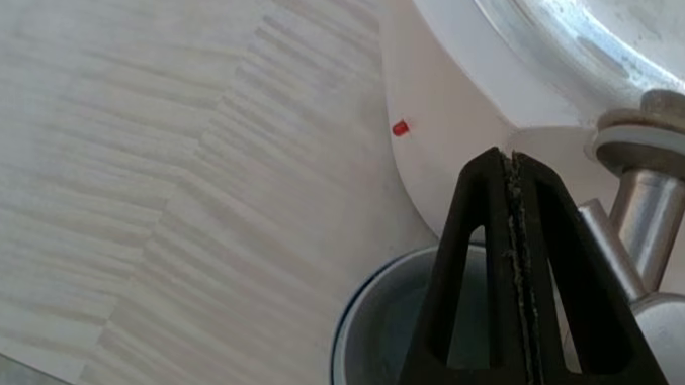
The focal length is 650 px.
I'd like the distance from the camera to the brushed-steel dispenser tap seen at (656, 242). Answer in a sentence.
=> The brushed-steel dispenser tap seen at (656, 242) has a depth from the camera of 12.4 cm.
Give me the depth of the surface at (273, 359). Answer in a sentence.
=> The surface at (273, 359) lies at roughly 36.6 cm from the camera.
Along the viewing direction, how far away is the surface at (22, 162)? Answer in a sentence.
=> The distance between the lens and the surface at (22, 162) is 41.0 cm.
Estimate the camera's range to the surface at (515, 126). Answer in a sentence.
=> The range from the camera to the surface at (515, 126) is 13.6 cm.
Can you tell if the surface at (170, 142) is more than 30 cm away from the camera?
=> Yes
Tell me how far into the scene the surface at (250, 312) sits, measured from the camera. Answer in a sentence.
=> The image puts the surface at (250, 312) at a depth of 37.4 cm.
